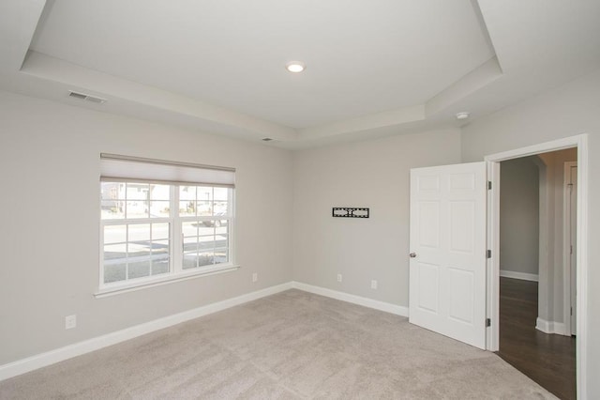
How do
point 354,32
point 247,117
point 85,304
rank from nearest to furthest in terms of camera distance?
point 354,32 → point 85,304 → point 247,117

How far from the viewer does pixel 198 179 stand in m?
4.07

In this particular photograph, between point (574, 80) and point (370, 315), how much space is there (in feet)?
10.7

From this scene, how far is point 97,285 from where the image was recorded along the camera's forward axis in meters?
3.16

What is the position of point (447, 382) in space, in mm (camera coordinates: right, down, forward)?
(1256, 1552, 2566)

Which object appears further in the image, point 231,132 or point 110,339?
point 231,132

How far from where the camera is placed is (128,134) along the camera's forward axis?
11.1 feet

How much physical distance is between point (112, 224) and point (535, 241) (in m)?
7.57

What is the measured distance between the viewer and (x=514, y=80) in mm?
2359

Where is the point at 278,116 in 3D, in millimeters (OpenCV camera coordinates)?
(-279, -1098, 3992)

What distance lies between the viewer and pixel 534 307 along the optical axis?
14.9ft

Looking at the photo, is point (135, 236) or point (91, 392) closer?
point (91, 392)

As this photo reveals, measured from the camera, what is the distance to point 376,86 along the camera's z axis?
118 inches

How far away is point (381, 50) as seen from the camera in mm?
2283

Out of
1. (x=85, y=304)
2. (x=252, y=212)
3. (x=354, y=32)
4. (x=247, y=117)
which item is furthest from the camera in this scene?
(x=252, y=212)

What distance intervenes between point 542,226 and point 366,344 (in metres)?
2.57

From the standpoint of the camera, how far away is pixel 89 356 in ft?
9.77

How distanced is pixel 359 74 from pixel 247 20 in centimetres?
118

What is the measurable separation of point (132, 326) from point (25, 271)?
3.88 ft

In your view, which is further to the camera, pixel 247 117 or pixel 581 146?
pixel 247 117

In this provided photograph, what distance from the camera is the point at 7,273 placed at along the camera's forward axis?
2652 mm

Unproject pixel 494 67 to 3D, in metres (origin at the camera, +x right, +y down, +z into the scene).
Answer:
(1.52, -1.04, 2.36)

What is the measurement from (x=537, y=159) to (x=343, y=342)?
10.2ft
